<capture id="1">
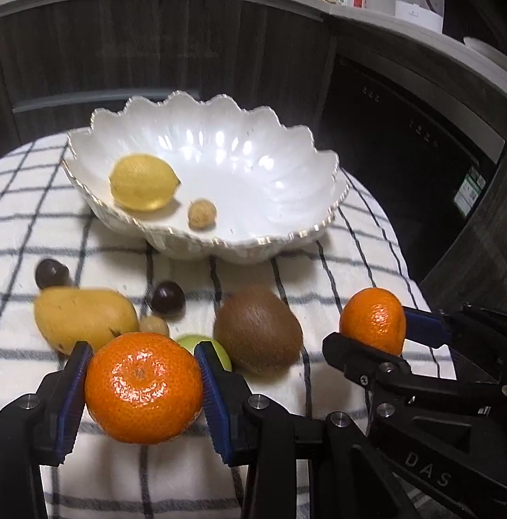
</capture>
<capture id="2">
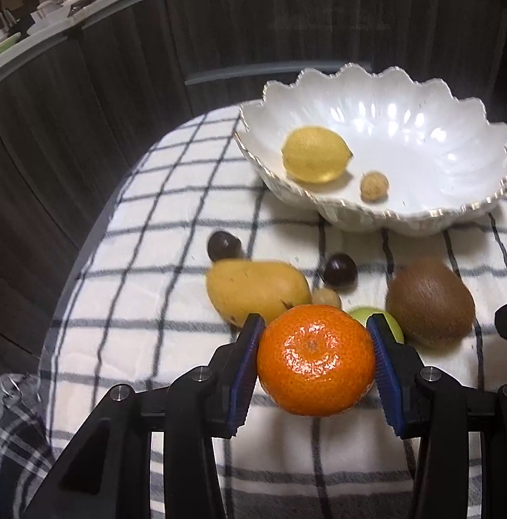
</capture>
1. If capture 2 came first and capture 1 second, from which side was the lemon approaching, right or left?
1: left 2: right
2
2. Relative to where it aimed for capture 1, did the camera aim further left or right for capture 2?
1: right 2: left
2
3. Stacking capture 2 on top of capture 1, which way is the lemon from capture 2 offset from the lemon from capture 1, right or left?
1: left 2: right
2
